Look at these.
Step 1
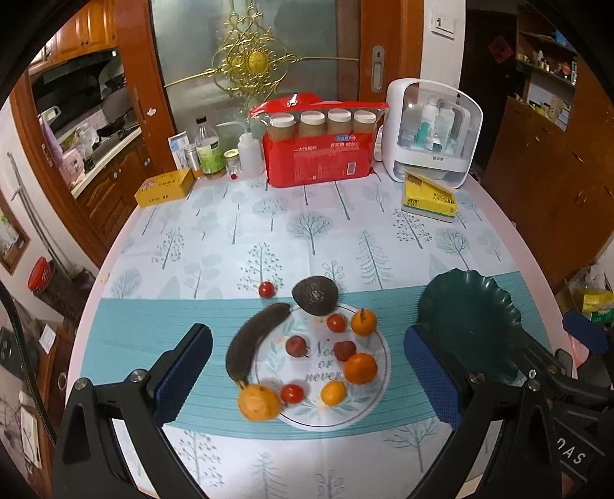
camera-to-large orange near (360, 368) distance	11 inches
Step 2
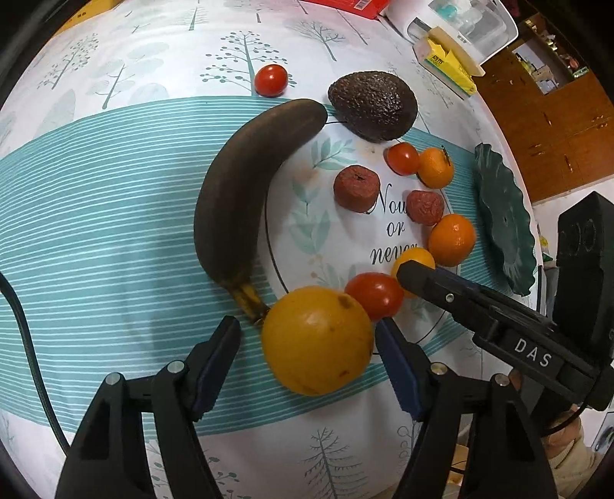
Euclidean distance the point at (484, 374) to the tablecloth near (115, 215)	15 inches
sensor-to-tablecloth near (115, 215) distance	4 inches
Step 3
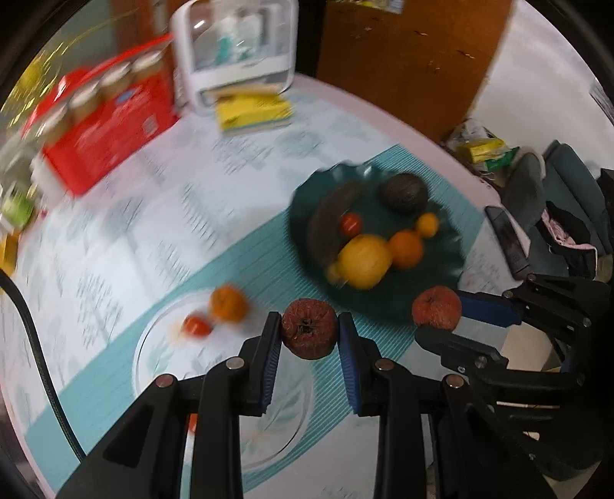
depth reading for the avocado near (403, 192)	11 inches
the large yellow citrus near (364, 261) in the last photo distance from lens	9 inches
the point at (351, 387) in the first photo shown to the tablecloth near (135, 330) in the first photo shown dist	15 inches
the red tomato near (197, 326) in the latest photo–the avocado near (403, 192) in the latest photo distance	11 inches
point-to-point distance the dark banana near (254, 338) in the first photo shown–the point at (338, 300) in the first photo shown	6 inches
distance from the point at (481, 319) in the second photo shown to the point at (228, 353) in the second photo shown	4 inches
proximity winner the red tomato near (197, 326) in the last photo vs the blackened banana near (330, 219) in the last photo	The red tomato
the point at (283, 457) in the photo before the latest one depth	4 inches
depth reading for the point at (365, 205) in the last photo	12 inches
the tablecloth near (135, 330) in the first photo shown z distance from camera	14 inches
